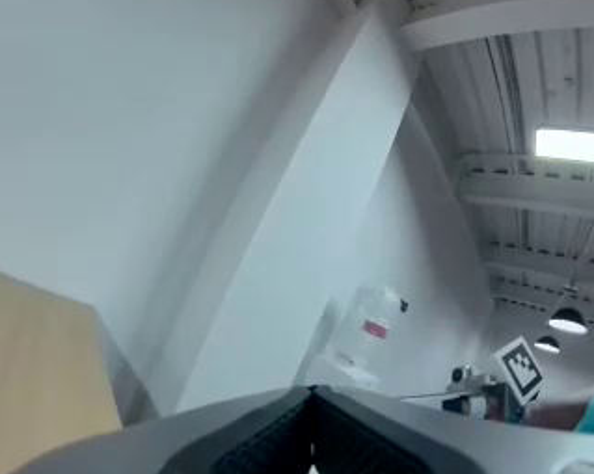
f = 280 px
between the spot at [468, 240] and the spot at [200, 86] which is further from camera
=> the spot at [468, 240]
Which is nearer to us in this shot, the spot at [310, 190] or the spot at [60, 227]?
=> the spot at [60, 227]
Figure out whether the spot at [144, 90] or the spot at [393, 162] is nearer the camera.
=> the spot at [144, 90]
